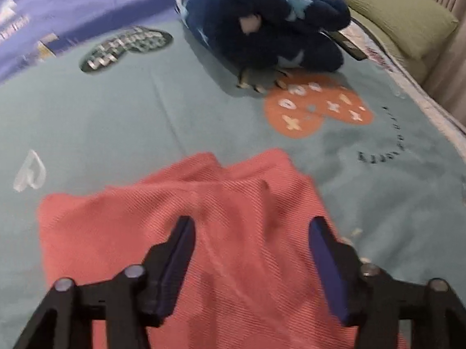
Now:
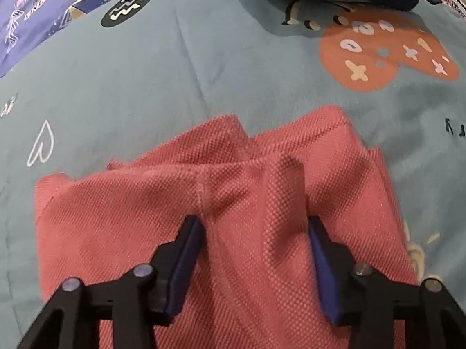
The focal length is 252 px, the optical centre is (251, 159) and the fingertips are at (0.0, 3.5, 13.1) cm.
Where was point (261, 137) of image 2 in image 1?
[231, 168]
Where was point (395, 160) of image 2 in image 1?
[322, 183]
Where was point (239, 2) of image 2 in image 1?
[202, 66]
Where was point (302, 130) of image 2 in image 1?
[259, 163]
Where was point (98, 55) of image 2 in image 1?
[81, 99]
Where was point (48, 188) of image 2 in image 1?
[54, 205]
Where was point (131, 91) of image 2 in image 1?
[116, 134]
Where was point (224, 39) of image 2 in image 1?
[192, 97]
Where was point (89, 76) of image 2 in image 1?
[74, 116]
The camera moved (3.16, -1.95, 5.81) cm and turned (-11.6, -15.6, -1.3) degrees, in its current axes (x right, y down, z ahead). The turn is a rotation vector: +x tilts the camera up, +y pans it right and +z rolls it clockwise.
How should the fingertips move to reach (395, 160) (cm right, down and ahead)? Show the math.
Match in image 1: (322, 183)
Lens distortion: noticeable, but triangulation still works here
Without the rotation = (322, 183) rotated by (11.6, 15.6, 1.3) degrees = (405, 134)
Disparity in y = 134 - 160 = -26 px
Pixels from centre = 134 - 159 = -25 px
Depth = (focal length · move down - pixels from centre · move ahead) / disparity = (252 · (-1.95) - (-25) · 5.81) / (-26) = (-491.4 - (-145.25)) / (-26) = -346.15 / (-26) = 13.3 cm
Right of the camera ≈ 8.7 cm
Down from the camera ≈ 0.1 cm
Offset = (right, down, depth) - fingertips = (8.7, 0.1, 13.3) - (0.0, 3.5, 13.1) = (8.7, -3.4, 0.2) cm
Is that point where the fingertips would close? no
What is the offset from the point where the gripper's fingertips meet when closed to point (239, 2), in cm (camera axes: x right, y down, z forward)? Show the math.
Match in image 1: (202, 66)
Lens distortion: too large to triangulate
Depth ≈ 21.7 cm
Right of the camera ≈ -1.2 cm
Down from the camera ≈ -15.8 cm
Offset = (right, down, depth) - fingertips = (-1.2, -15.8, 21.7) - (0.0, 3.5, 13.1) = (-1.2, -19.3, 8.6) cm
Is that point where the fingertips would close? no
